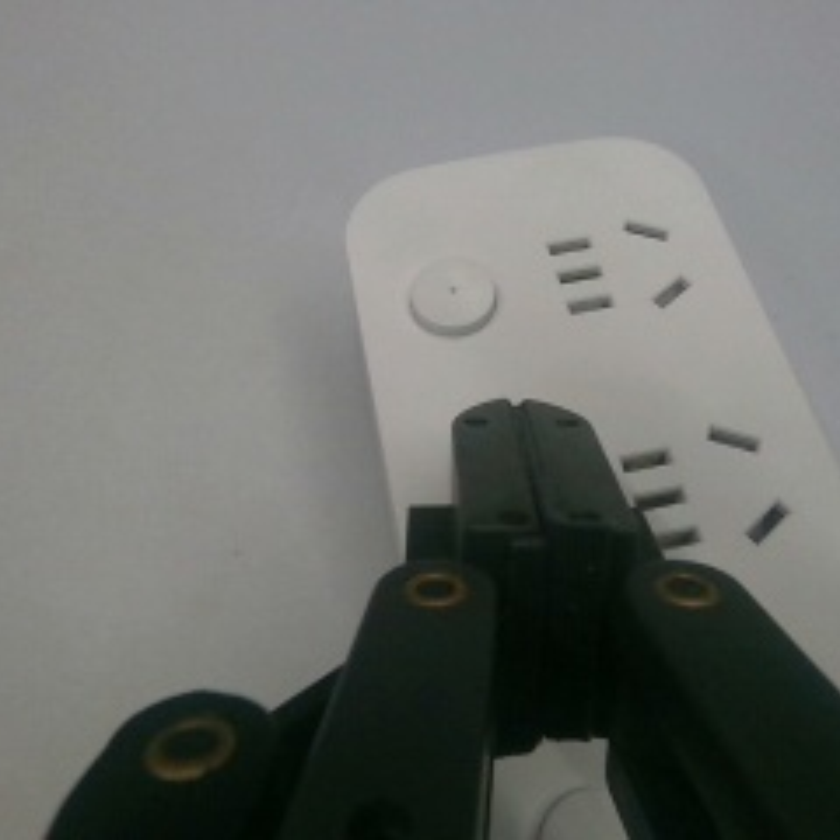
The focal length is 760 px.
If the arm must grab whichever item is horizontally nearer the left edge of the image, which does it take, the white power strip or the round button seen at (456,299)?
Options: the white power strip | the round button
the round button
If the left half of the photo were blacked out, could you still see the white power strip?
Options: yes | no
yes
